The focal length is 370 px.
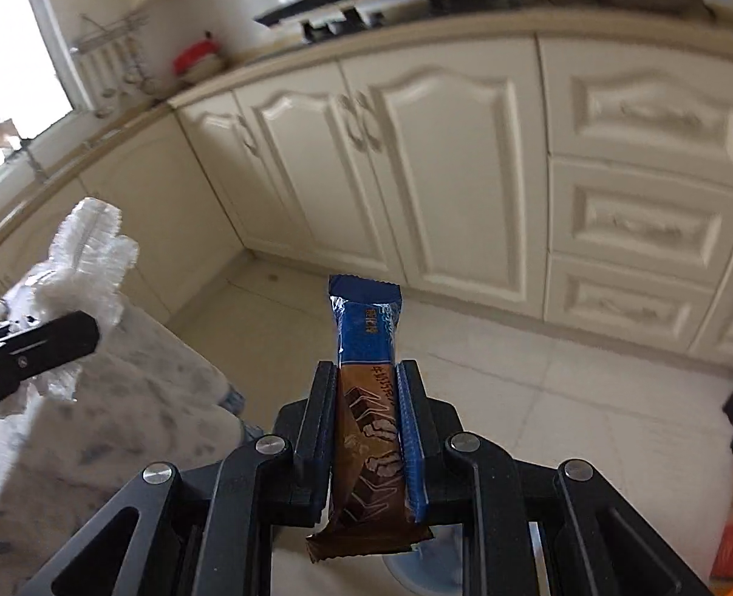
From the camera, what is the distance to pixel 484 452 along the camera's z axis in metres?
0.074

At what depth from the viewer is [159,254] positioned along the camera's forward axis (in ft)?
4.024

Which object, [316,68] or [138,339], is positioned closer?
[138,339]

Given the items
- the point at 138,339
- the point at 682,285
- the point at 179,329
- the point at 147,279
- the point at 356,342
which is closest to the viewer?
the point at 356,342

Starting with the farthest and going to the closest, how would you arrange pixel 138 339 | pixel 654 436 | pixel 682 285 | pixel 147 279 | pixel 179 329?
pixel 179 329, pixel 147 279, pixel 654 436, pixel 682 285, pixel 138 339

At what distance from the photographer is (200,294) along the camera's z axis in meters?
1.416

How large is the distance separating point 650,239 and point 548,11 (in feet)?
1.497

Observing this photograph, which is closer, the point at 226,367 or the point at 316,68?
the point at 316,68

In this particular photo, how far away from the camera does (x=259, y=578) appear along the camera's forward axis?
0.047 metres

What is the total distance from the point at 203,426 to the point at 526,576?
1.213 ft

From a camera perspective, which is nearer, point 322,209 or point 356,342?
point 356,342

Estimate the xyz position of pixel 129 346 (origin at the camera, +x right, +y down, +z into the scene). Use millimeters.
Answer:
(-271, 60, 368)

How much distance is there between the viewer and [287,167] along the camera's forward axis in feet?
3.334

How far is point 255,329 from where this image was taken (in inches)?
49.62

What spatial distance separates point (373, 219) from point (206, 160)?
708 mm

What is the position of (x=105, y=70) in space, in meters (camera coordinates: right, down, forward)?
(-1.239, -1.050, 1.204)

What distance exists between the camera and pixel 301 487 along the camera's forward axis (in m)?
0.070

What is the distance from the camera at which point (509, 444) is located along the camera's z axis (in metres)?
0.771

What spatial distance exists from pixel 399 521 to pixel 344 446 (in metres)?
0.024

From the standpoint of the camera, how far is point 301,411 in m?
0.095

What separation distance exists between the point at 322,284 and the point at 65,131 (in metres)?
1.399

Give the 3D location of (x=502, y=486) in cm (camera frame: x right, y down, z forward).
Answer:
(2.7, 3.7, 6.4)

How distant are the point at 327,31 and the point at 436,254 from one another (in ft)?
2.251
